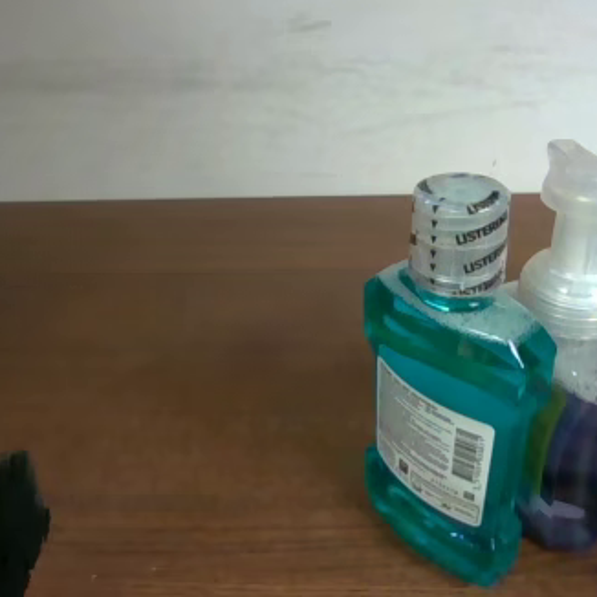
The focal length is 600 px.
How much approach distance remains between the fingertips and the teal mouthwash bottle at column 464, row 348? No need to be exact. 10 cm
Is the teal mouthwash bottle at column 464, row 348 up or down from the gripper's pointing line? down
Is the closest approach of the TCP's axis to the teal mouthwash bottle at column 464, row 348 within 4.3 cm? no
